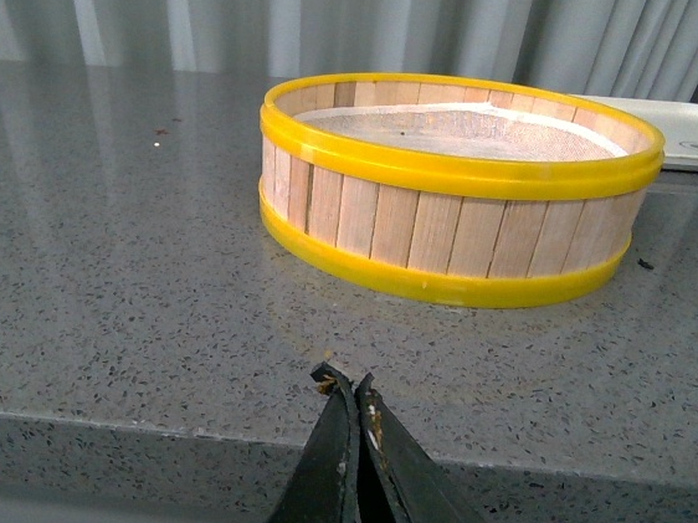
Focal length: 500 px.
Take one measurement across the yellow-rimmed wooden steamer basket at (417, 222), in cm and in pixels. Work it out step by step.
Actual size ≈ 18.6 cm
Edge pixels: (264, 167), (636, 213)
Apparent size = √((636 - 264)² + (213 - 167)²) = 375 px
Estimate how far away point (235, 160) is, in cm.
39.4
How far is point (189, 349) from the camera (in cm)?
19.6
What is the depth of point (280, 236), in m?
0.271
